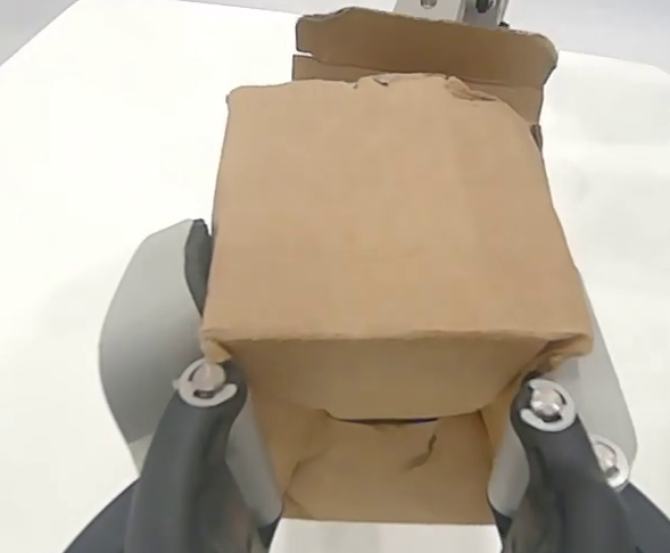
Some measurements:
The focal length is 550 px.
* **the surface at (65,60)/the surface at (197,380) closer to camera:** The surface at (197,380).
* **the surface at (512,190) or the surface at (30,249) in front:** The surface at (512,190).
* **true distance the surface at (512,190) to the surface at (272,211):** 4.8 cm.
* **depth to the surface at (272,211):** 10.7 cm.
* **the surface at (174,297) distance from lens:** 10.2 cm.
